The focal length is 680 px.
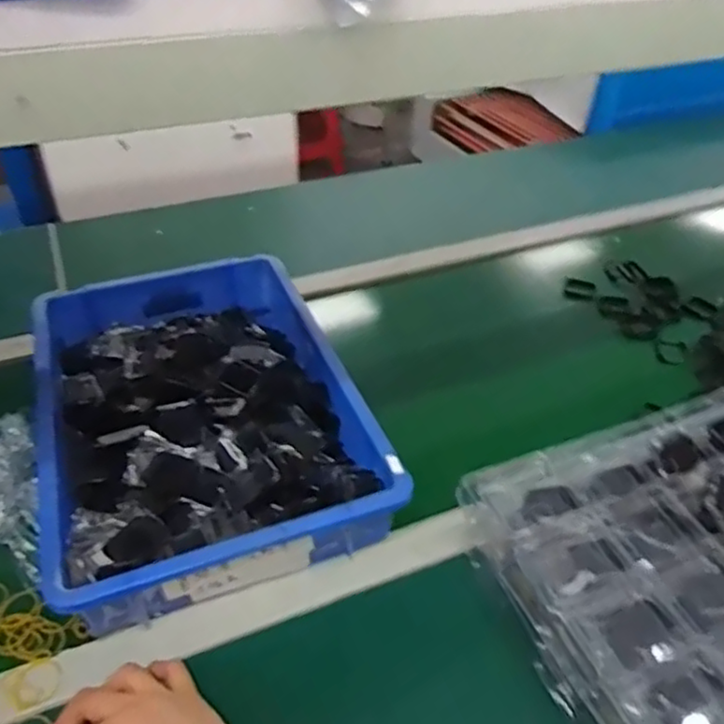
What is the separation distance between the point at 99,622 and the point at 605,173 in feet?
4.211

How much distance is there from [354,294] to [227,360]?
297 millimetres

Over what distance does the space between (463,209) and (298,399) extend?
2.231 feet

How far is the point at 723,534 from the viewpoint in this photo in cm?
52.1

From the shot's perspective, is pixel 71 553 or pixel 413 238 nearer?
pixel 71 553

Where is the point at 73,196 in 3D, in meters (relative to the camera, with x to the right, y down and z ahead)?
(-0.607, -0.347, 1.420)

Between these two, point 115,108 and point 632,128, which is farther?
point 632,128

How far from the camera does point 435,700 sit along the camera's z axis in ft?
1.924

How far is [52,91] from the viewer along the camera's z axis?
0.301 metres

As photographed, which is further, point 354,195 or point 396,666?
point 354,195

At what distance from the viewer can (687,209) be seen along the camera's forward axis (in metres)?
1.155

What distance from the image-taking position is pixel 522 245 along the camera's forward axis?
1041 millimetres

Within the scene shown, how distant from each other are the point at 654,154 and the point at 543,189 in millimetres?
304

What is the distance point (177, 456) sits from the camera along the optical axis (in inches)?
23.11

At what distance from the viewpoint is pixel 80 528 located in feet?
1.777

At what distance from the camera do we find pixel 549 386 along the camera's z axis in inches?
30.98

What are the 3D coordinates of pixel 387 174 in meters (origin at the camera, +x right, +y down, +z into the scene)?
(0.046, -0.333, 1.197)

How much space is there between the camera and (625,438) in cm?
60.0

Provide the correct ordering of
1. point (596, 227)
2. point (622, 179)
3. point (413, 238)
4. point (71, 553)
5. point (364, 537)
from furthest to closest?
point (622, 179)
point (413, 238)
point (596, 227)
point (364, 537)
point (71, 553)

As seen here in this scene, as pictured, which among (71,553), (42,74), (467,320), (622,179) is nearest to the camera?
(42,74)

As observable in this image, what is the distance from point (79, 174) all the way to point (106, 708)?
121.1 cm

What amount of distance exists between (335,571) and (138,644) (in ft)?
0.541

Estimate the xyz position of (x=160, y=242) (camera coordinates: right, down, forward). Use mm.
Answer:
(-317, -188, 1063)
